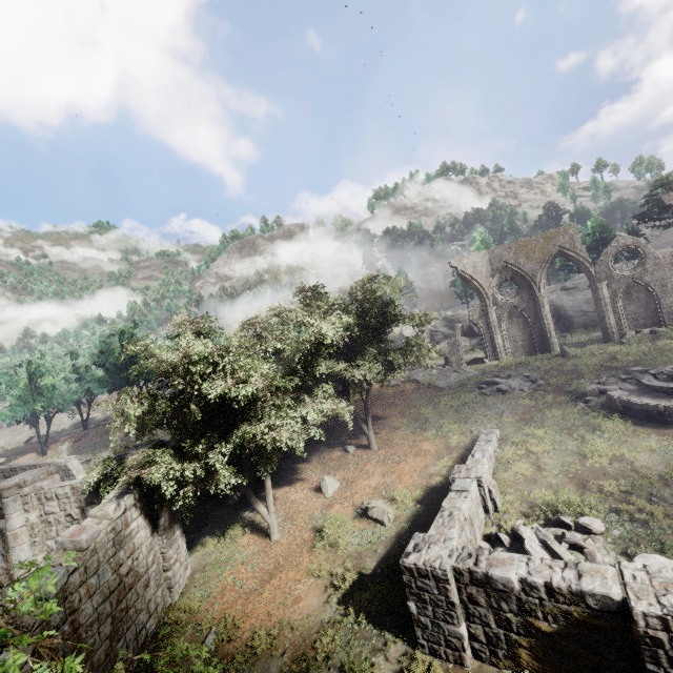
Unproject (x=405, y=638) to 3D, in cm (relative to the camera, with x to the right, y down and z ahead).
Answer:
(185, 811, 902)

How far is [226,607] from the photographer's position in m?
11.8

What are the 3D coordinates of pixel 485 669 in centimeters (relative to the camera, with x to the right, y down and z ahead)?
(355, 794, 802)

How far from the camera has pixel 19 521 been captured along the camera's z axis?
12805 mm

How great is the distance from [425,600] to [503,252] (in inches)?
1076

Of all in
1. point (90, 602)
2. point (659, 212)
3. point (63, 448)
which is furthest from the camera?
point (659, 212)

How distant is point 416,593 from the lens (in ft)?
28.4

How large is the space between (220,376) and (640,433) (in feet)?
57.7

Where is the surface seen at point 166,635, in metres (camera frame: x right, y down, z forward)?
(-5.71, 10.06, 11.32)

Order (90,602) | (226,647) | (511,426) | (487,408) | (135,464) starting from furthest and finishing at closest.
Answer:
(487,408), (511,426), (135,464), (226,647), (90,602)

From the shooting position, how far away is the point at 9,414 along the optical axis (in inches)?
1261

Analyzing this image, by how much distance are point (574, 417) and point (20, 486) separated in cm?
2457

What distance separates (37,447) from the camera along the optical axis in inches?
1474

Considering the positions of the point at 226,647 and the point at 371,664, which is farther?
the point at 226,647

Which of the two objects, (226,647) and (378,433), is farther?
(378,433)

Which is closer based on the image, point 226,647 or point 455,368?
point 226,647

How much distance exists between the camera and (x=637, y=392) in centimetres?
1650

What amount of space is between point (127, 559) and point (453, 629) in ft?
33.5

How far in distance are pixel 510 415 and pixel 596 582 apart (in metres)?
12.8

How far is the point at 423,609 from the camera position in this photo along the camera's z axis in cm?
860

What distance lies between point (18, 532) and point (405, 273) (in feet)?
244

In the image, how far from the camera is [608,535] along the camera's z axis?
408 inches

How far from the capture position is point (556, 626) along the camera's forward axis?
7195mm
